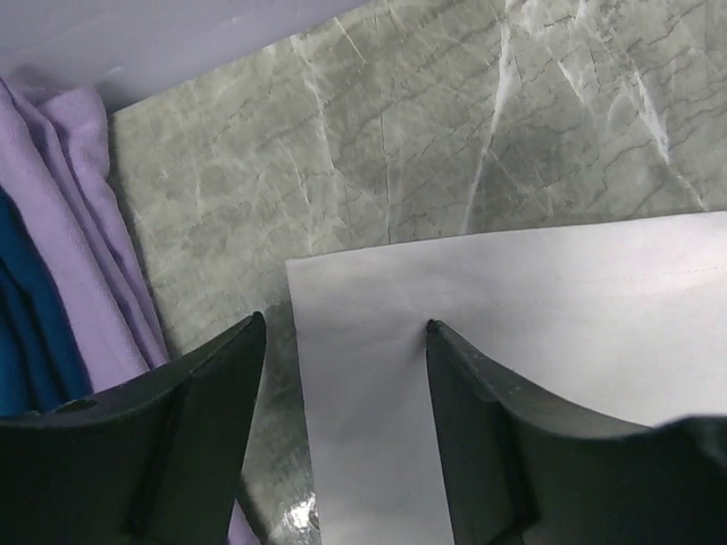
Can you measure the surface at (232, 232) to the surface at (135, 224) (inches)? approximately 1.4 inches
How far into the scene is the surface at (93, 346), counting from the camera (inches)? approximately 5.7 inches
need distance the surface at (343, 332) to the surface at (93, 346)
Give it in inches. approximately 3.3 inches
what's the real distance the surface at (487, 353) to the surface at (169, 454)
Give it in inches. approximately 4.2 inches
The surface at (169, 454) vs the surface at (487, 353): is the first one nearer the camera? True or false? true
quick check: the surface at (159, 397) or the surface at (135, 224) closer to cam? the surface at (159, 397)
